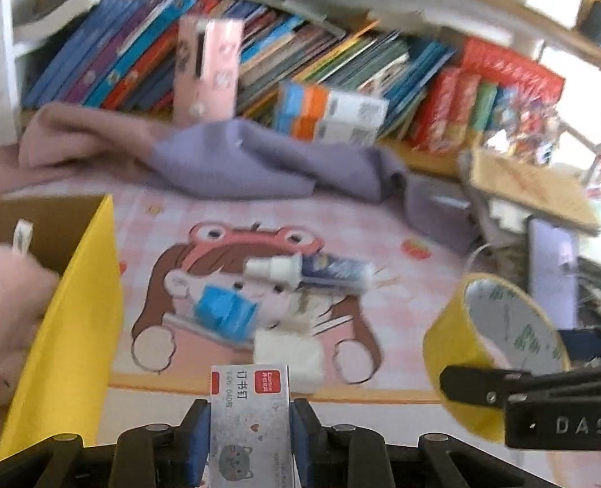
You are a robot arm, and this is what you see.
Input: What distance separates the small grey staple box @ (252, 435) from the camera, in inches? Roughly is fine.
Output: It's roughly 5 in from the lens.
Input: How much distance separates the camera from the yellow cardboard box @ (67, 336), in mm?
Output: I'd say 184 mm.
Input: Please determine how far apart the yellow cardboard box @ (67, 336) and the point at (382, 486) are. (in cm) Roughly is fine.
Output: Best guess: 18 cm.
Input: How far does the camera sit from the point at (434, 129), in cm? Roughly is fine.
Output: I'd estimate 65 cm.
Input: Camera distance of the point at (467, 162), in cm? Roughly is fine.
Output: 57 cm, roughly.
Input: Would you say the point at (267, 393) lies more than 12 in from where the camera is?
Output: no
